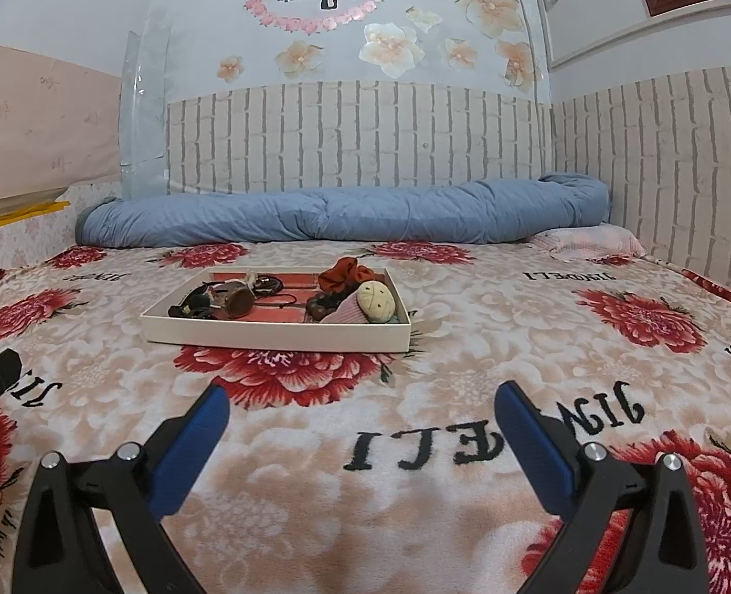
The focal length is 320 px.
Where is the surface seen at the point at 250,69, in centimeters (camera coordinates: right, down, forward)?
(-50.5, -100.0, 110.1)

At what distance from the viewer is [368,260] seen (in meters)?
0.726

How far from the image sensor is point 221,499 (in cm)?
15.7

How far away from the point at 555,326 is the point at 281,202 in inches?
32.54

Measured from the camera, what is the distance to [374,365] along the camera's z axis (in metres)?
0.342

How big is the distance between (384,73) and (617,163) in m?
1.017

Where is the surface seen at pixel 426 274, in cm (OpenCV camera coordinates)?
(11.6, -4.2, 60.4)

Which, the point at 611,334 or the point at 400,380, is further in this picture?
the point at 611,334

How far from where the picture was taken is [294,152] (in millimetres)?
1252

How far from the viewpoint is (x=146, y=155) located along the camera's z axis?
3.851 feet

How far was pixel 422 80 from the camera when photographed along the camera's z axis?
1.159 metres

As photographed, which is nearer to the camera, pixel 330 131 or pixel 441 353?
pixel 441 353

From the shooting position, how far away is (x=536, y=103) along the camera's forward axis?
1186 millimetres

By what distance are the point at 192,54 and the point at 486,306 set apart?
1.630m

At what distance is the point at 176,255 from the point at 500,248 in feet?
3.130

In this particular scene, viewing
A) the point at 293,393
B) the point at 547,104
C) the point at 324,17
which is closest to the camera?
the point at 293,393

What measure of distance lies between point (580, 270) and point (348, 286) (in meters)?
0.611

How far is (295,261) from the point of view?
0.723 meters

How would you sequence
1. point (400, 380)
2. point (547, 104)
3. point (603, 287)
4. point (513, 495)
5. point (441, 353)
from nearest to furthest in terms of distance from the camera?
point (513, 495), point (400, 380), point (441, 353), point (603, 287), point (547, 104)

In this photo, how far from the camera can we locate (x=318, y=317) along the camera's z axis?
424mm

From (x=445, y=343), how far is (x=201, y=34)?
5.520 ft

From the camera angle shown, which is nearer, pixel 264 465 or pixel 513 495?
pixel 513 495

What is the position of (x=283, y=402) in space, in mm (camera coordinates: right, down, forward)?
(-73, 94, 271)
